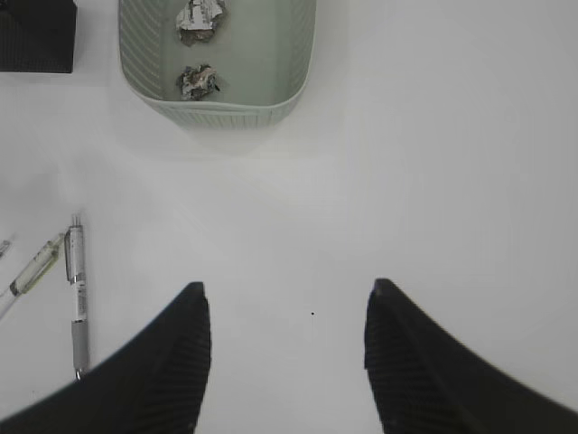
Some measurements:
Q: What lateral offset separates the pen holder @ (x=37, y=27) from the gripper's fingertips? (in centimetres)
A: left: 20.2 centimetres
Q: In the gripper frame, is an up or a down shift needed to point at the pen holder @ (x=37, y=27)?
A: up
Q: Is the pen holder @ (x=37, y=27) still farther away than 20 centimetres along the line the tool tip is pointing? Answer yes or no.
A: yes
